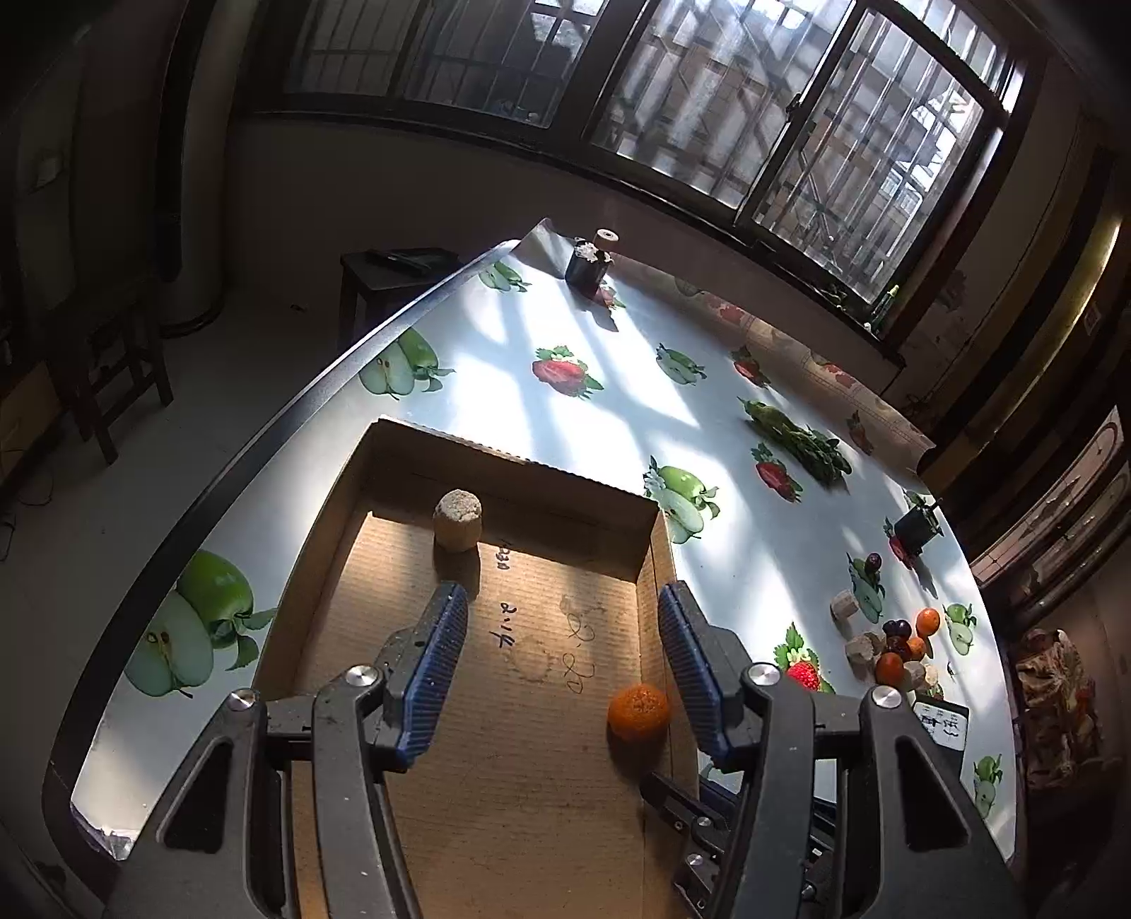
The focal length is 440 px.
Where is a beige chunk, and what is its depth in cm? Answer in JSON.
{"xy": [457, 522], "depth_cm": 23.4}
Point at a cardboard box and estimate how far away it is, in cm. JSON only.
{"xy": [520, 815], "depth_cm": 16.3}
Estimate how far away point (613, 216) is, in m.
1.091
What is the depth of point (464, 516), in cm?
23.6
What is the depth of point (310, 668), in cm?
17.4
